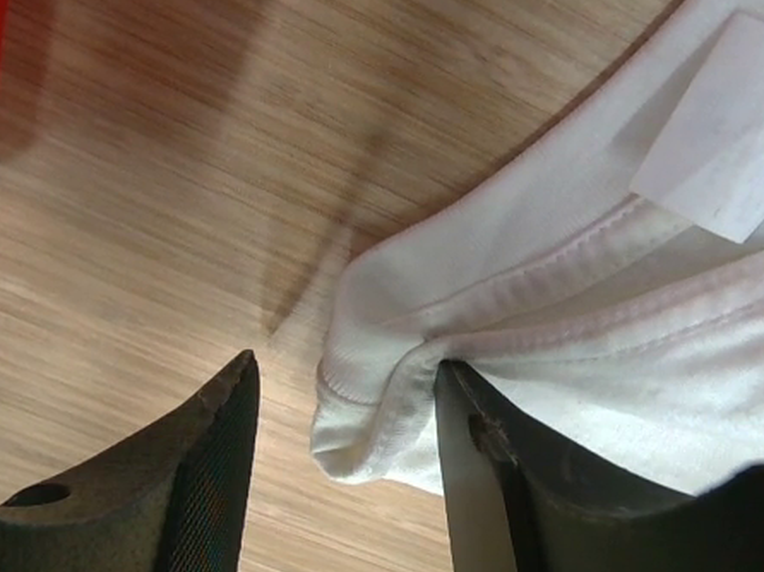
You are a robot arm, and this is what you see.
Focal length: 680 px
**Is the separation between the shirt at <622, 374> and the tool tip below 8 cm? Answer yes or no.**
yes

